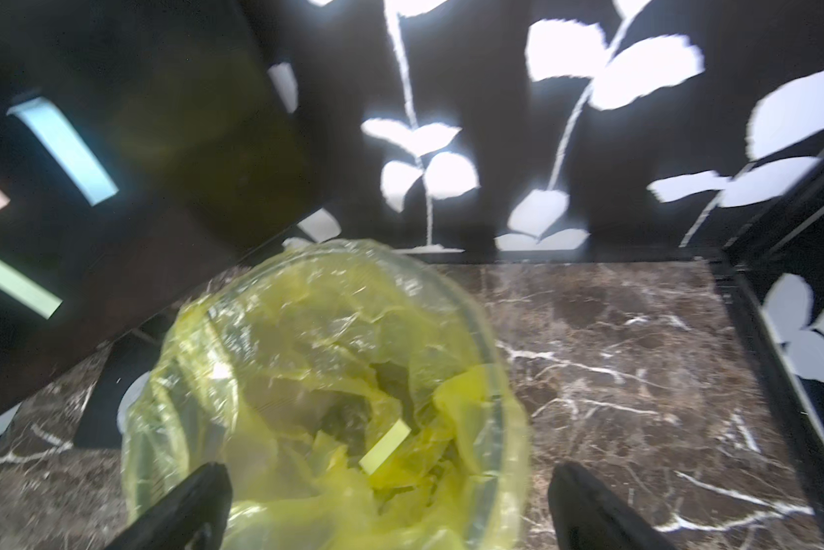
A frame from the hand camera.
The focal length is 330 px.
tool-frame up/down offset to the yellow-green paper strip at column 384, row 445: Down: 243 mm.
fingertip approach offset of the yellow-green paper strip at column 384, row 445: 213 mm.
